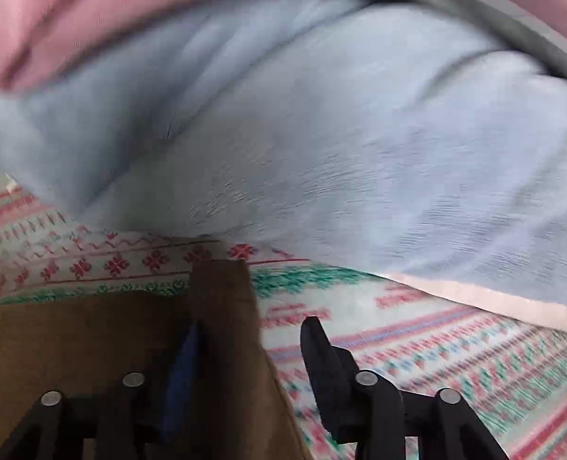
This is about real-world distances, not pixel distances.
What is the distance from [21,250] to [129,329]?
133mm

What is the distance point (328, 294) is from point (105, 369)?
5.00 inches

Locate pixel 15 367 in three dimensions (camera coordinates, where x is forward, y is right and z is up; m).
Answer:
(0.096, -0.147, -0.075)

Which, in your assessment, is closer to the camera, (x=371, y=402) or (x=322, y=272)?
(x=371, y=402)

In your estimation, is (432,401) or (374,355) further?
(374,355)

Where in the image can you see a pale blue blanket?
[320, 131]

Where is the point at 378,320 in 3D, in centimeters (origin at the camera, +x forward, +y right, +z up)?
(15.9, 5.6, -5.1)

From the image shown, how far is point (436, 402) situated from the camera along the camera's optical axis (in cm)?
6.5

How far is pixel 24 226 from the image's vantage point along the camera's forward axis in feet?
0.56

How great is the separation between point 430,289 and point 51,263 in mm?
254

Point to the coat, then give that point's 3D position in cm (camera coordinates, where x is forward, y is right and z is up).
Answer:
[15,366], at (9.6, -14.7, -7.5)

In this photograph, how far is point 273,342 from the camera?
146 mm

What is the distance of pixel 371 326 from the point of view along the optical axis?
156mm

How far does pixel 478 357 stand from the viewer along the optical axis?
0.14 m

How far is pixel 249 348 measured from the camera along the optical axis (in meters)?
0.11

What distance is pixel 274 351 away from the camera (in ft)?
0.47

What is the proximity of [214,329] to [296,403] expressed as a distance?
0.06m

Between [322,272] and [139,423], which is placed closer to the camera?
[139,423]

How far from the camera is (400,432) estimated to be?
54 mm
